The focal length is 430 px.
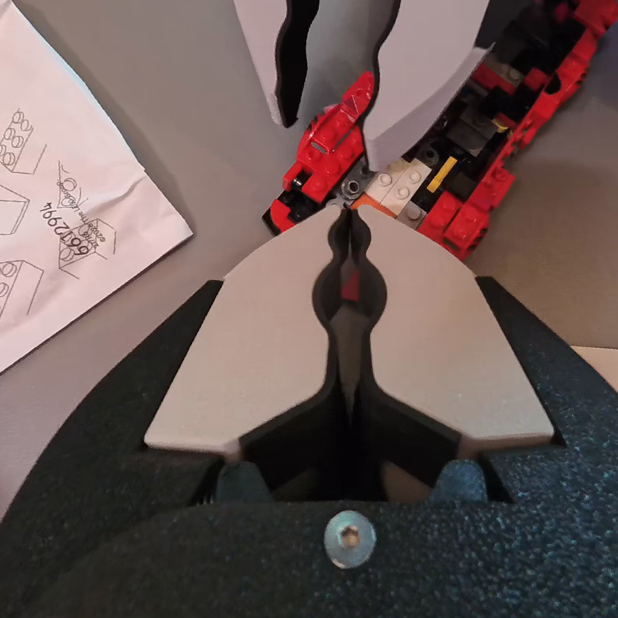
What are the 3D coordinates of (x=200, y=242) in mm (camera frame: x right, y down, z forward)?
(-38, -27, 159)

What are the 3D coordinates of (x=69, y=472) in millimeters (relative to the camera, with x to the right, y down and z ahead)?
(-33, 21, 69)

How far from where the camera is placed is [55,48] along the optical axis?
16.4cm

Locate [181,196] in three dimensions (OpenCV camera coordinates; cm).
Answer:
(-4.6, -4.5, 16.1)

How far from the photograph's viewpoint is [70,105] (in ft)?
0.504

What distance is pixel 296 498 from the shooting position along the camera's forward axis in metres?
0.151

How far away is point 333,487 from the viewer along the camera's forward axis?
0.499ft

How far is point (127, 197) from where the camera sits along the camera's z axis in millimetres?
153

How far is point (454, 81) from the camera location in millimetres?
98

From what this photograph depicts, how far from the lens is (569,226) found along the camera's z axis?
0.169 metres

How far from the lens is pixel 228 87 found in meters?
0.167

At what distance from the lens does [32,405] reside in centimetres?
15.1
